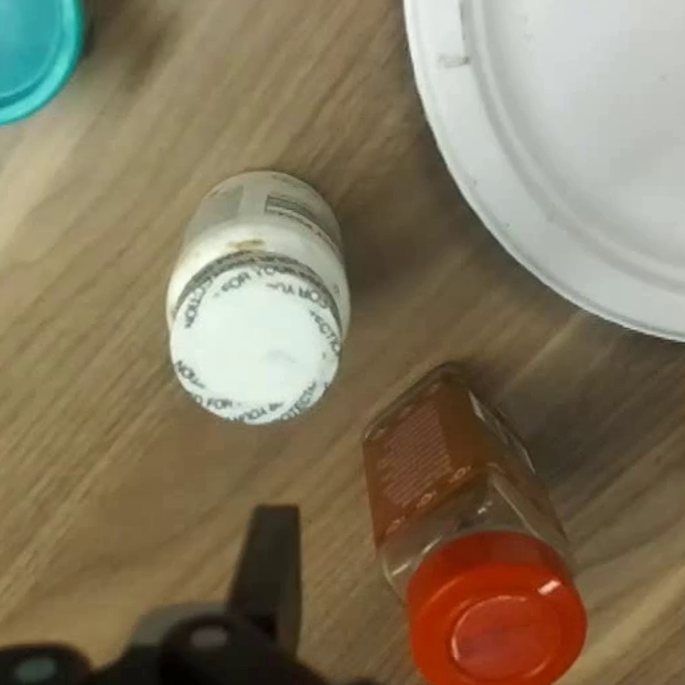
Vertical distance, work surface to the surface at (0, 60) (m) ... 0.050
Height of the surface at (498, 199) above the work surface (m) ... 0.022
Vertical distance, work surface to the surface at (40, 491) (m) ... 0.000
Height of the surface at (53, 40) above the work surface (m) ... 0.052
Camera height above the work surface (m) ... 0.292
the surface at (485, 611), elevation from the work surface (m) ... 0.109
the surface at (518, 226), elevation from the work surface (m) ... 0.022
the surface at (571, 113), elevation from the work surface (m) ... 0.000
